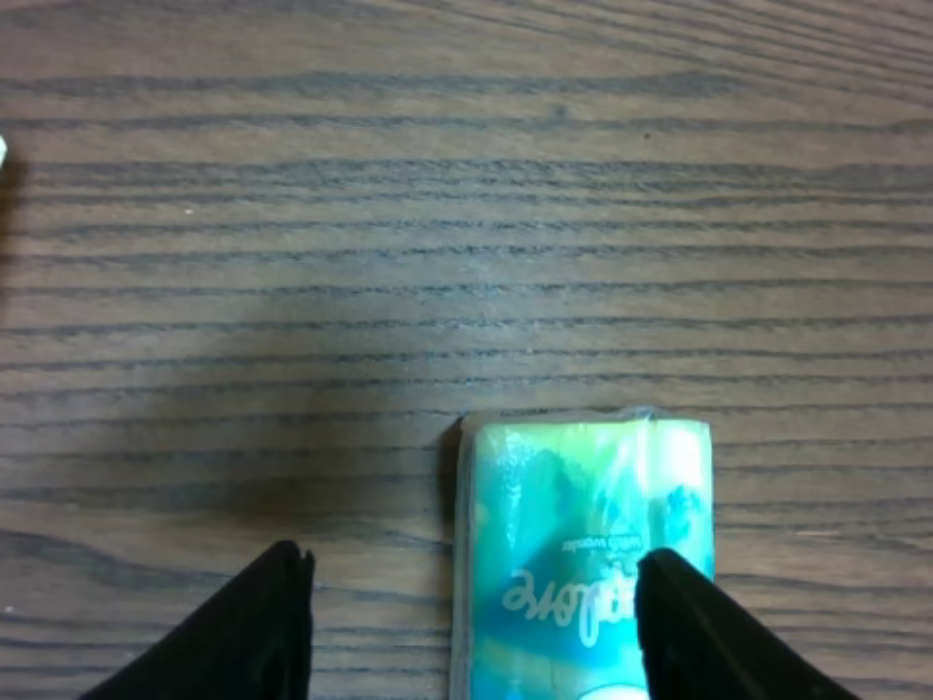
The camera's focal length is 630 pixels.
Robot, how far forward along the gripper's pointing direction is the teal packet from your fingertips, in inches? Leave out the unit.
1.1

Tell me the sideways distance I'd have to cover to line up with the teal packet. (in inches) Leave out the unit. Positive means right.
0.7

